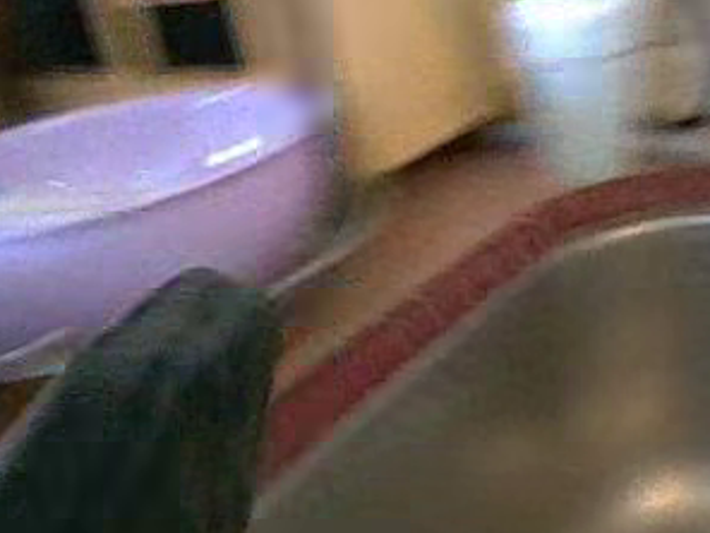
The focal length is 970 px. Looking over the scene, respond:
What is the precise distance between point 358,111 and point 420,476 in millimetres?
147

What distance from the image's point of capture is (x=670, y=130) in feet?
1.395

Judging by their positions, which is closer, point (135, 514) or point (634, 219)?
point (135, 514)

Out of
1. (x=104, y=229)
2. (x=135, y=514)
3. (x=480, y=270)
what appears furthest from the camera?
(x=480, y=270)

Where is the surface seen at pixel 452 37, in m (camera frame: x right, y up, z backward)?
(0.043, 0.101, -0.419)

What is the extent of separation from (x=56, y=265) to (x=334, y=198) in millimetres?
91

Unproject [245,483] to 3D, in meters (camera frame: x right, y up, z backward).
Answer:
(-0.010, -0.020, -0.092)

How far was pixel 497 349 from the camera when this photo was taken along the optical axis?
1.155 ft

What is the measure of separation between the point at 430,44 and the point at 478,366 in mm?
145

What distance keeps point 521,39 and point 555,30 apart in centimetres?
1.6

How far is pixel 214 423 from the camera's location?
3.23 inches

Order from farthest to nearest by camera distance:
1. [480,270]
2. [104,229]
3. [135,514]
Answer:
[480,270] → [104,229] → [135,514]

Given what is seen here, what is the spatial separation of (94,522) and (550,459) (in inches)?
13.24

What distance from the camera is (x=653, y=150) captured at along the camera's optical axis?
404 millimetres

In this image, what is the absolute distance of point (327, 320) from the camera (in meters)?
0.328

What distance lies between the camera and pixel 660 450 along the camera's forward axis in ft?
1.315

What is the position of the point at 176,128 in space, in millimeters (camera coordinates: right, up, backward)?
(-68, 54, -382)

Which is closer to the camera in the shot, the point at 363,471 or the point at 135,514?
the point at 135,514

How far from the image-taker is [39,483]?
0.067m

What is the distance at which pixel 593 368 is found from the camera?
0.385 m

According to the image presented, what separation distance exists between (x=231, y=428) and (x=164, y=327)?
0.010m

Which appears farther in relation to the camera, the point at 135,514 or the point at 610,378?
the point at 610,378

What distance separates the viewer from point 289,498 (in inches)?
10.99
